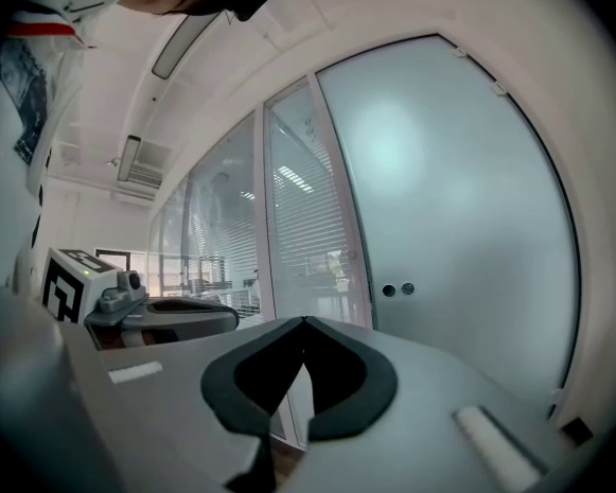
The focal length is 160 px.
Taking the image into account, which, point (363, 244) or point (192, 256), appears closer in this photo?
point (363, 244)

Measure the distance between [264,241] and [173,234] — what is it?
1.467m

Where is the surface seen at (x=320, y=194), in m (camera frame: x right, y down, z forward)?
(0.050, -0.205, 0.610)

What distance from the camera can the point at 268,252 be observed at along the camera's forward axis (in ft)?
2.293

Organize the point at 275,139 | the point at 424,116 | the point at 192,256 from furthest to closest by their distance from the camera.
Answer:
the point at 192,256, the point at 275,139, the point at 424,116

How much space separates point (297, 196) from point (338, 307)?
1.556 ft

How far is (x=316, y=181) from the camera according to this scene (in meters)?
0.623

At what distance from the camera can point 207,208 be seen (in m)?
1.059

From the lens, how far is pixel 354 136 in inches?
22.31

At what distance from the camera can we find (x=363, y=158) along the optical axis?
54.8cm

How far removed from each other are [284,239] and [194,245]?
0.916 metres

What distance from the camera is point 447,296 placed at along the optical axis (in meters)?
0.383

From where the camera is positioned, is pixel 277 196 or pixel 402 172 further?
pixel 277 196

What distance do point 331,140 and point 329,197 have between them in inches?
10.38

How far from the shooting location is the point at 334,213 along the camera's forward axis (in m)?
0.578

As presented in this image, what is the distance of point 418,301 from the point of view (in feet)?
1.409

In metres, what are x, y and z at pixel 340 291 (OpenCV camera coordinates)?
(0.115, 0.157, 0.547)

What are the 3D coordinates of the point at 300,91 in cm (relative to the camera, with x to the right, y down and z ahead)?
(-4.6, -91.7, 71.6)

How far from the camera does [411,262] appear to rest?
45.0cm

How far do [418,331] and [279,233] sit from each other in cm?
64.0

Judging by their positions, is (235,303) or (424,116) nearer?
(424,116)

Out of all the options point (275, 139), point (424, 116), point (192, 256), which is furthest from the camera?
point (192, 256)

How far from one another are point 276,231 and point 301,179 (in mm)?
255
